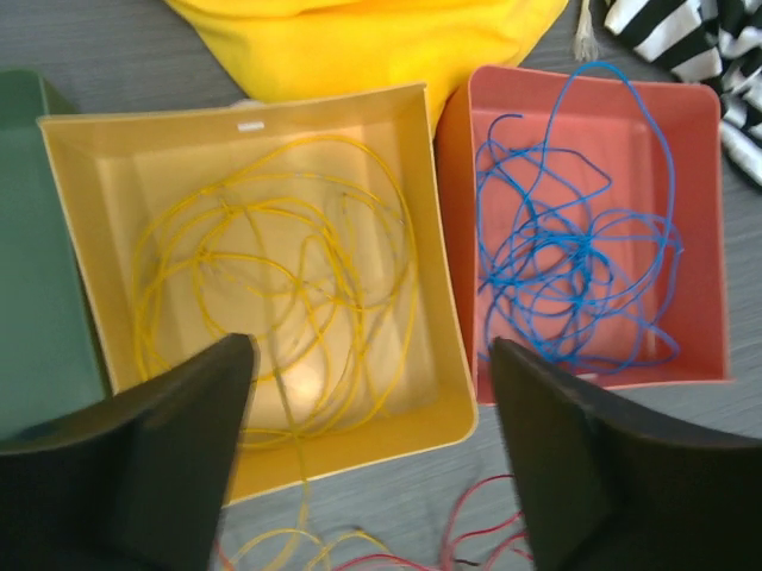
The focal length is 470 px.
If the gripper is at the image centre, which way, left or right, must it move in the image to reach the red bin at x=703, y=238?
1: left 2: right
2: right
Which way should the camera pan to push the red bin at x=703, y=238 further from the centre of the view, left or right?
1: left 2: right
1: left
